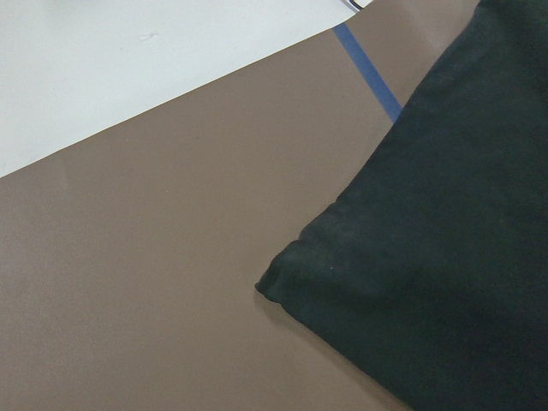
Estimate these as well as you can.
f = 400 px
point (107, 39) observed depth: 48 centimetres.
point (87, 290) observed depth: 26 centimetres.
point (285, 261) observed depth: 24 centimetres.
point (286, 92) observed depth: 29 centimetres.
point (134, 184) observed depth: 28 centimetres.
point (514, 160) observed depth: 23 centimetres.
